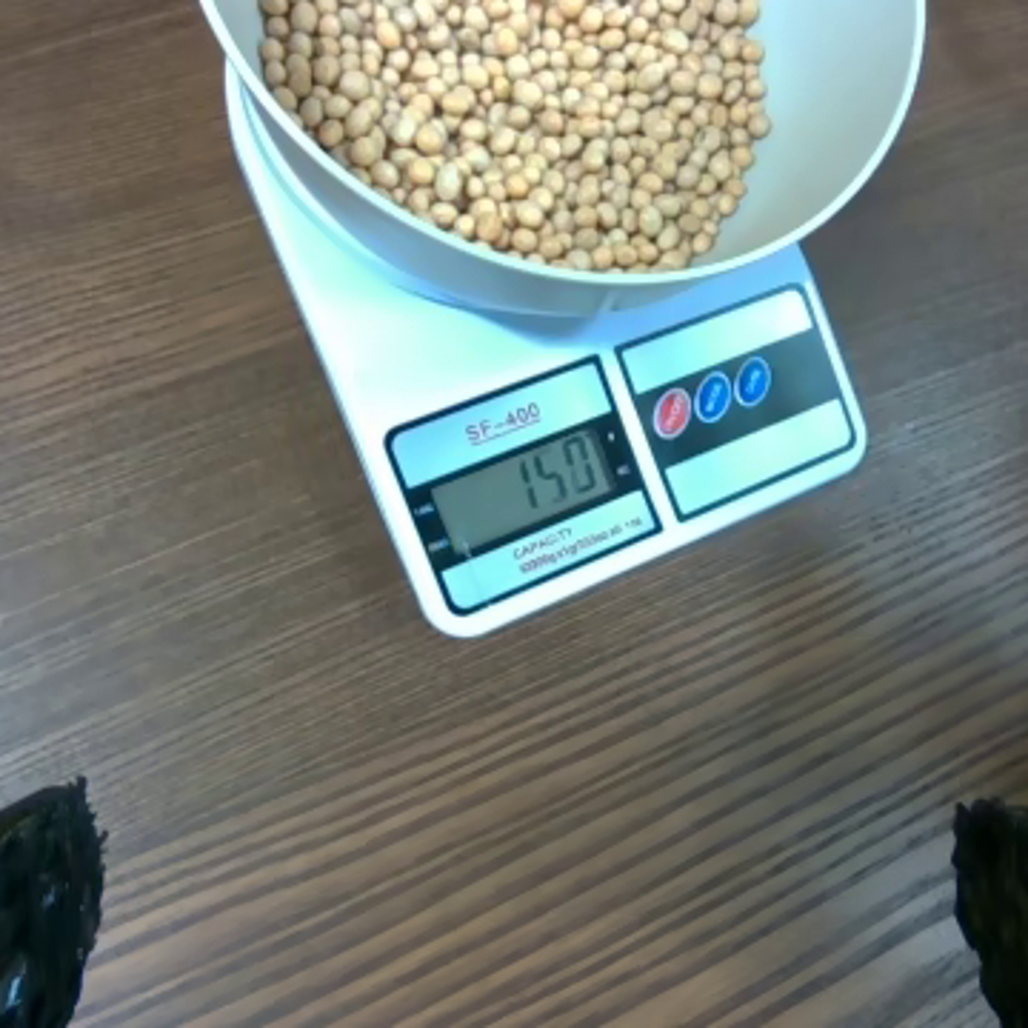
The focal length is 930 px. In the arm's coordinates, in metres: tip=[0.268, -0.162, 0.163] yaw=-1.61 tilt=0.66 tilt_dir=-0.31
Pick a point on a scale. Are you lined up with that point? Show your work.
Scale: at (569, 441)
Going straight down, the gripper lands at: (420, 741)
Gap right in the image ~ 0.039 m
Gap up in the image ~ 0.086 m
Image right, in the arm's axes = (cos(yaw), sin(yaw)) = (cos(-1.61), sin(-1.61)) = (-0.039, -0.999)
Image up, in the arm's axes = (-sin(yaw), cos(yaw)) = (0.999, -0.039)
Move = gap right * image right + gap up * image up = 0.039 * (-0.039, -0.999) + 0.086 * (0.999, -0.039) = (0.084, -0.042) m
Goal = tip + move = (0.268, -0.162) + (0.084, -0.042) = (0.352, -0.204) m
Length of the move = sqrt(0.084**2 + (-0.042)**2) = 0.094 m
Lined up (within 0.02 m)? 0.094 >= 0.02, so no
